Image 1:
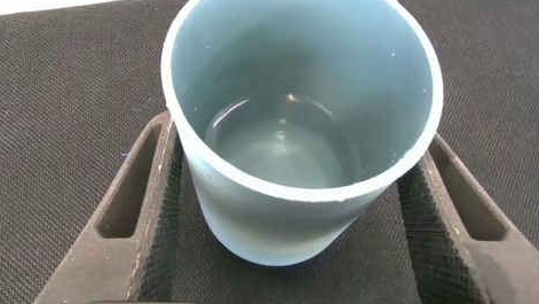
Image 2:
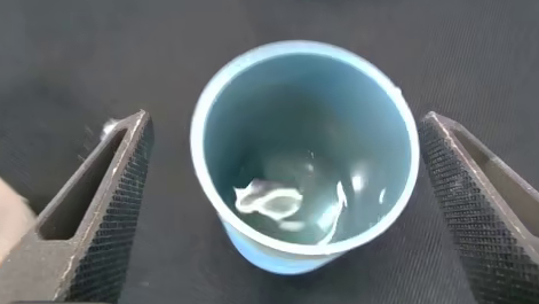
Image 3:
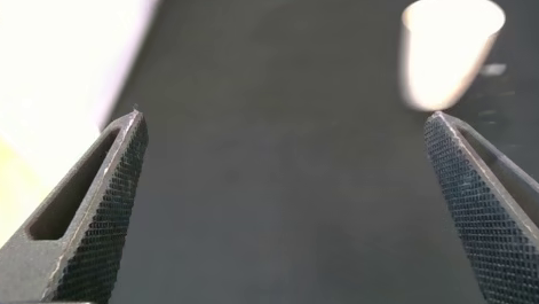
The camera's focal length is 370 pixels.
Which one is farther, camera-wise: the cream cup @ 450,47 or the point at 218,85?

the point at 218,85

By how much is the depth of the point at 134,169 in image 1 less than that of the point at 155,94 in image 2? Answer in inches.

5.4 inches

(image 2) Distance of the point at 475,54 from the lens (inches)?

9.6 inches

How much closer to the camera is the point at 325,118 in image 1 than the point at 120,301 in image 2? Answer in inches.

2.1 inches

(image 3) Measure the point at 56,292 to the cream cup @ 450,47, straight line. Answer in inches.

14.4 inches

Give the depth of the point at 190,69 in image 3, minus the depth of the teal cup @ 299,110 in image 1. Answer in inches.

15.6 inches

